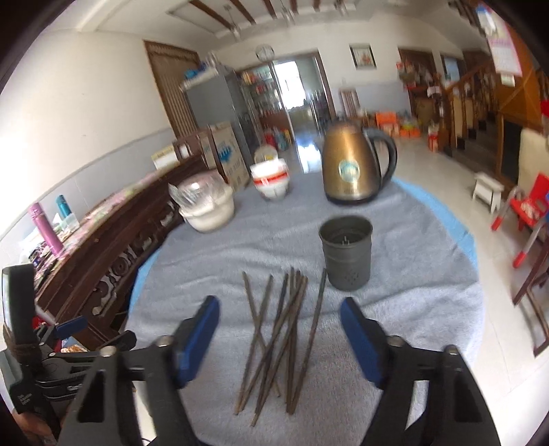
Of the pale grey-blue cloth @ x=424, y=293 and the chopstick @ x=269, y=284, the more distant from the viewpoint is the chopstick.
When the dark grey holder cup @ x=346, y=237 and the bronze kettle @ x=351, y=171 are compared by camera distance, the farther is the bronze kettle.
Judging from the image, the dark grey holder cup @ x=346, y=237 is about 4.5 inches long.
